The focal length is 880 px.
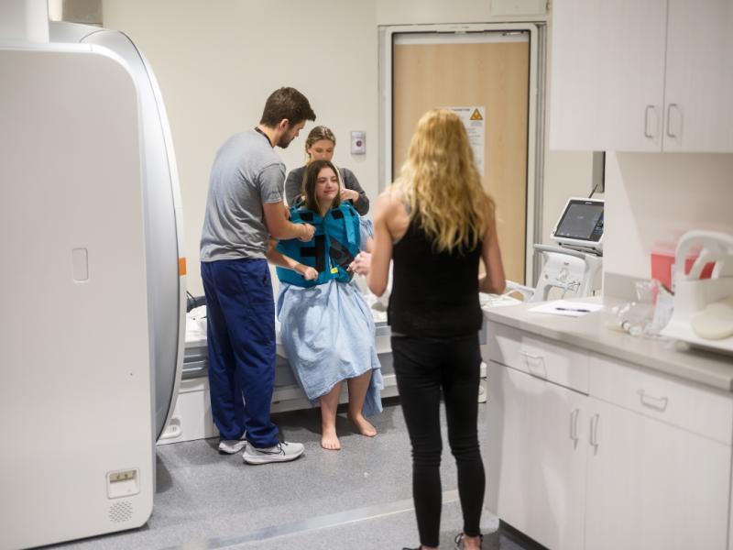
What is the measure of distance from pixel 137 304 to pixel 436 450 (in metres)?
1.15

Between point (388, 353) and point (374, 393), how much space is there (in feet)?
1.16

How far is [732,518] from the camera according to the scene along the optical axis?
215 cm

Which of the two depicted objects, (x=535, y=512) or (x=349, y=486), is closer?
(x=535, y=512)

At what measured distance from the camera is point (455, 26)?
5.81 m

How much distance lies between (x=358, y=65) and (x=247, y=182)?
2.36m

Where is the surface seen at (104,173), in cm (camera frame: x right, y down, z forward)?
(-87, -34, 293)

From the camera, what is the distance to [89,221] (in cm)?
293

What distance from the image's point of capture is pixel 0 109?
109 inches

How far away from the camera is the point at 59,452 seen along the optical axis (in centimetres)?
298

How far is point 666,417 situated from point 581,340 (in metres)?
0.36

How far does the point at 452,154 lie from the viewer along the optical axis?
2514mm

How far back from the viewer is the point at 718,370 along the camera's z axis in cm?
216

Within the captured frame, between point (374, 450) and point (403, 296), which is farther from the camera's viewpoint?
point (374, 450)

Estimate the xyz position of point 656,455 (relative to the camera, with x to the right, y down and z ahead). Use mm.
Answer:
(770, 478, 2342)

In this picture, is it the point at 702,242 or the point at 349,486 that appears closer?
the point at 702,242

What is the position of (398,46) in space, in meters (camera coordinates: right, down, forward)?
(0.21, -1.51, 5.83)

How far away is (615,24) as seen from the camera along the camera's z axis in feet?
8.91

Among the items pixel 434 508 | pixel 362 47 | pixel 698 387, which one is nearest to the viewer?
pixel 698 387

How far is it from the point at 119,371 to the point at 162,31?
2.88m

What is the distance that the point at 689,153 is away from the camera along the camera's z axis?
2.86 metres

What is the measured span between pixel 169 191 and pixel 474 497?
1579 millimetres

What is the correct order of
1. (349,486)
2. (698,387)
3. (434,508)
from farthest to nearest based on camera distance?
1. (349,486)
2. (434,508)
3. (698,387)
